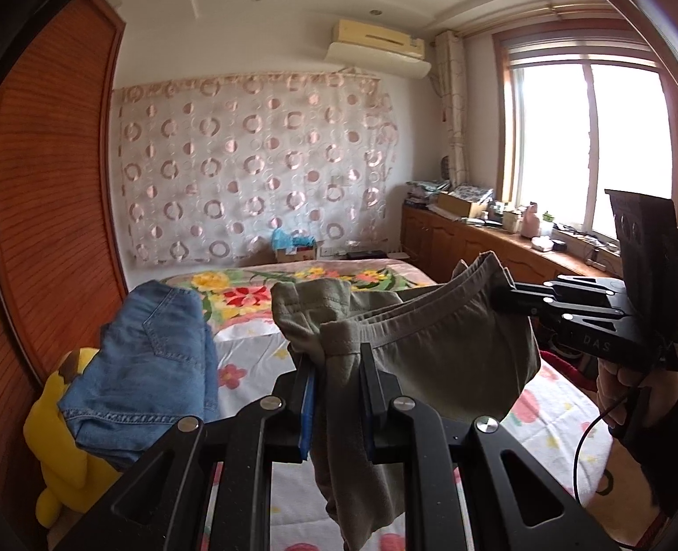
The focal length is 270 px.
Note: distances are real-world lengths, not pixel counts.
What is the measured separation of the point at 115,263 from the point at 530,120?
8.679ft

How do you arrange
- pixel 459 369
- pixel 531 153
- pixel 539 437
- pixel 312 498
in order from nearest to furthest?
pixel 459 369
pixel 312 498
pixel 539 437
pixel 531 153

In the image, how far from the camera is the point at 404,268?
1556 millimetres

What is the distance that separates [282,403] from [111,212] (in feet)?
4.256

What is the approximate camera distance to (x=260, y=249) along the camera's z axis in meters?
2.065

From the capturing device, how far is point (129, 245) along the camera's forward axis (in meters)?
1.694

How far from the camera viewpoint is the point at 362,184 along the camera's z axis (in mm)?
2111

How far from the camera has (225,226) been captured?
192.7 cm

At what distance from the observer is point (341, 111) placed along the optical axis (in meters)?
1.849

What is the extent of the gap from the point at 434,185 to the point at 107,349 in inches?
89.17

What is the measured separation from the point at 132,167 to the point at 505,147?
8.988ft

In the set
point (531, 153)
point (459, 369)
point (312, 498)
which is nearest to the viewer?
point (459, 369)

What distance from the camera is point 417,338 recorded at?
13.3 cm

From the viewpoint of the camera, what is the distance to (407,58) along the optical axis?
157.4cm

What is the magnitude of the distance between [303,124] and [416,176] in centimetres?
106.3

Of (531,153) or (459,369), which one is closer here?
(459,369)

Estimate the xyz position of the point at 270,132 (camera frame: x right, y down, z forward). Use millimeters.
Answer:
(-496, -1043, 1771)

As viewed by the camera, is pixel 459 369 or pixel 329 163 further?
pixel 329 163

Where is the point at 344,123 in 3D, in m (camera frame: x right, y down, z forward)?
(0.041, -1.170, 1.891)

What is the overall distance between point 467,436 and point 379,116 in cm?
232.0

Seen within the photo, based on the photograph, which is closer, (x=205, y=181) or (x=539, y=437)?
(x=539, y=437)

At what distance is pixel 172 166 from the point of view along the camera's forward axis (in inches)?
63.75

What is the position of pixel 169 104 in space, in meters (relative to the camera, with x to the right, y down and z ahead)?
(-1.208, -1.248, 1.420)
